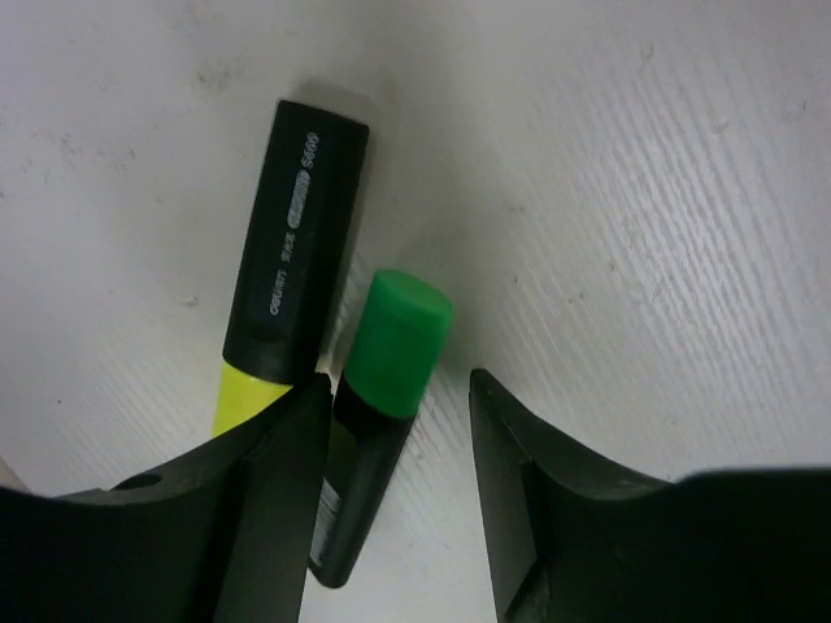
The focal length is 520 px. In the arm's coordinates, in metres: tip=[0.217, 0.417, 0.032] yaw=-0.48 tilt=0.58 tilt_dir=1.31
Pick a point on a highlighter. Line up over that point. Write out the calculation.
Highlighter: pixel (304, 201)
Where the gripper would land: (400, 381)
Error right in the image ≈ -0.021 m
Error up in the image ≈ 0.052 m
Image right, in the arm's axes = (cos(yaw), sin(yaw)) = (cos(-0.48), sin(-0.48)) = (0.887, -0.462)
Image up, in the arm's axes = (-sin(yaw), cos(yaw)) = (0.462, 0.887)
Move = error right × image right + error up × image up = -0.021 × (0.887, -0.462) + 0.052 × (0.462, 0.887) = (0.005, 0.056) m
New position = tip + move = (0.217, 0.417) + (0.005, 0.056) = (0.222, 0.473) m
Length of the move = √(0.005² + 0.056²) = 0.056 m
Lined up to begin with (within 0.02 m)? 0.056 ≥ 0.02, so no
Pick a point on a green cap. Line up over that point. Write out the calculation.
Green cap: pixel (405, 321)
Where the gripper would land: (400, 381)
Error right in the image ≈ 0.005 m
Error up in the image ≈ 0.025 m
Image right, in the arm's axes = (cos(yaw), sin(yaw)) = (cos(-0.48), sin(-0.48)) = (0.887, -0.462)
Image up, in the arm's axes = (-sin(yaw), cos(yaw)) = (0.462, 0.887)
Move = error right × image right + error up × image up = 0.005 × (0.887, -0.462) + 0.025 × (0.462, 0.887) = (0.016, 0.020) m
New position = tip + move = (0.217, 0.417) + (0.016, 0.020) = (0.233, 0.437) m
Length of the move = √(0.016² + 0.020²) = 0.026 m
Lined up to begin with (within 0.02 m)? 0.026 ≥ 0.02, so no
